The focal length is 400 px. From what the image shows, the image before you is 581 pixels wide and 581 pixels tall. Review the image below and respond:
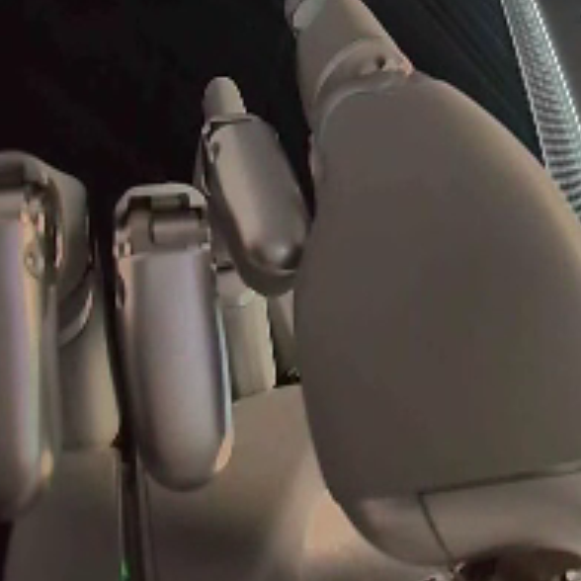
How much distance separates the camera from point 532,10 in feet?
5.777

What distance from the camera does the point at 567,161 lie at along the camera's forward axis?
55.88 inches

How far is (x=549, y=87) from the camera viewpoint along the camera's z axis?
62.23 inches

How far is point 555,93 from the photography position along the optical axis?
154.0 cm

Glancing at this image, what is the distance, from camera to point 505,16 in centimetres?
197.4

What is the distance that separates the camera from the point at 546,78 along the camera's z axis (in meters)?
1.602

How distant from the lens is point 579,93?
55.89 inches
